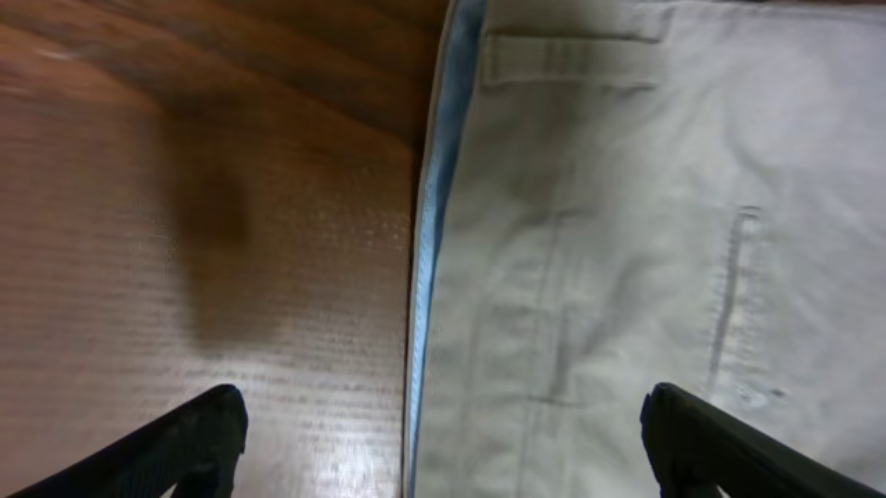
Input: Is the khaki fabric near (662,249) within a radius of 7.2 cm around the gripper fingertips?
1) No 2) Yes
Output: 1)
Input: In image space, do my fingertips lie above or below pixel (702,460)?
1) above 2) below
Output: 1)
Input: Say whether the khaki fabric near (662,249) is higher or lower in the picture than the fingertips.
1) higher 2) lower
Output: 1)
